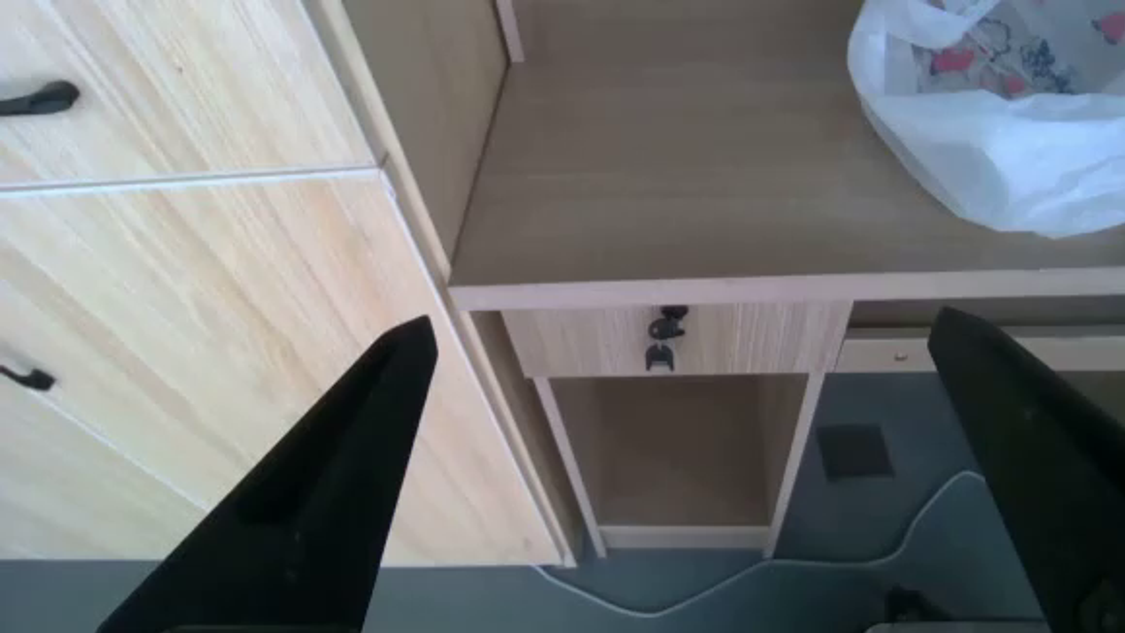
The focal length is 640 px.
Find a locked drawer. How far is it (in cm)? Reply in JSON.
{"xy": [730, 338], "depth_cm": 54.5}
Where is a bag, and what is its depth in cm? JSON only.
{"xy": [1054, 144], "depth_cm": 42.8}
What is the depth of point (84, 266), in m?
0.479
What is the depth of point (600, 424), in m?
1.003
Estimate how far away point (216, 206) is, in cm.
43.0
